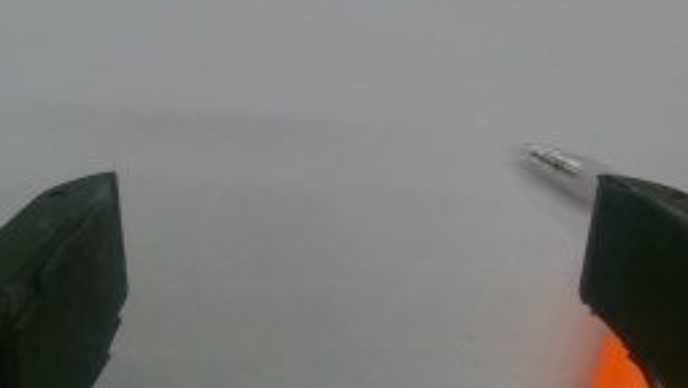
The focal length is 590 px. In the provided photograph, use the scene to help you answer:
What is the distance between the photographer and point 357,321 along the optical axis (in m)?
0.143

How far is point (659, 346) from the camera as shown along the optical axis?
0.284 ft

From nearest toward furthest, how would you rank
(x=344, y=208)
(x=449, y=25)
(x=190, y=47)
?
(x=344, y=208), (x=190, y=47), (x=449, y=25)

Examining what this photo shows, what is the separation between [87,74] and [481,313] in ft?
0.430

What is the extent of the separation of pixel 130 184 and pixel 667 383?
4.91 inches

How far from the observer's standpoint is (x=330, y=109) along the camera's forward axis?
18.1 cm

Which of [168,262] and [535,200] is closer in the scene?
[168,262]

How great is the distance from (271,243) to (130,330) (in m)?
0.040

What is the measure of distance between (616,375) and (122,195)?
0.125m

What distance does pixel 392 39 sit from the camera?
206 millimetres

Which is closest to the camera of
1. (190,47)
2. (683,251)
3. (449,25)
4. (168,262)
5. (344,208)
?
(683,251)

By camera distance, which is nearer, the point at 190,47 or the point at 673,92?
the point at 190,47

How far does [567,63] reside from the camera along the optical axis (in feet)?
0.712

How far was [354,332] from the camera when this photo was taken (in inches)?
5.55

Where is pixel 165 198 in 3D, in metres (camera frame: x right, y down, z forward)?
(-0.047, 0.001, 0.151)

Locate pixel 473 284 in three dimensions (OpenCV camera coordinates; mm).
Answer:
(33, 24, 156)

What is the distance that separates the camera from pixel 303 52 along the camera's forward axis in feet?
0.632

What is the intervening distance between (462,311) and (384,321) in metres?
0.021

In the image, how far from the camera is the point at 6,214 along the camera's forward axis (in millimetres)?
139

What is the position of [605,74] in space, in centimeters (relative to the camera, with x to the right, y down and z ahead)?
(9.3, -4.3, 21.8)

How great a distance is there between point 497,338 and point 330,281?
0.044 m

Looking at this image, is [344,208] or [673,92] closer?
[344,208]

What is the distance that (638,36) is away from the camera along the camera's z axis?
23.5cm
